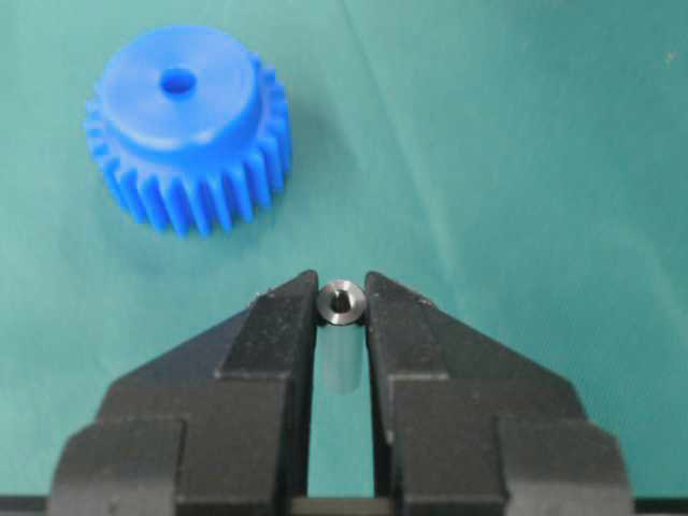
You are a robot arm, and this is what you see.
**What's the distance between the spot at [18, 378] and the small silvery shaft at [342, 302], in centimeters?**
My estimate is 15.2 centimeters.

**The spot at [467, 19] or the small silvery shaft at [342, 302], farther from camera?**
The spot at [467, 19] is the more distant one.

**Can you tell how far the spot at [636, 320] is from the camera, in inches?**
I'd estimate 10.3 inches.

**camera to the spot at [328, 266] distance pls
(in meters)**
Its depth is about 0.273 meters.

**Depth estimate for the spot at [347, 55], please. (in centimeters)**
Around 32.7 centimeters.

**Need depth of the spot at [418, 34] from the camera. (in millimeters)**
Looks like 333 millimeters.

